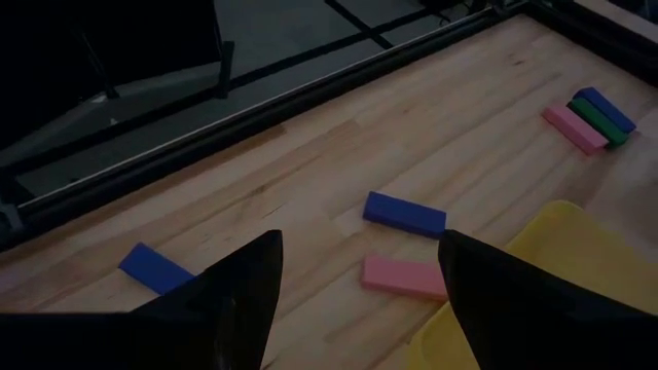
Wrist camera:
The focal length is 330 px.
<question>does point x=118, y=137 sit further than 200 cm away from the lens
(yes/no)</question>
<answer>No</answer>
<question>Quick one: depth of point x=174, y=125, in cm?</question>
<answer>Roughly 152.7 cm</answer>
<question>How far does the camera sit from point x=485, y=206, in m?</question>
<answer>Roughly 0.343 m</answer>
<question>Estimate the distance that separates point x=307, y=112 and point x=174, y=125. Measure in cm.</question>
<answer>Roughly 133.9 cm</answer>
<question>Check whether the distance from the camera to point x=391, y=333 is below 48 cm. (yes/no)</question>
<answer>Yes</answer>
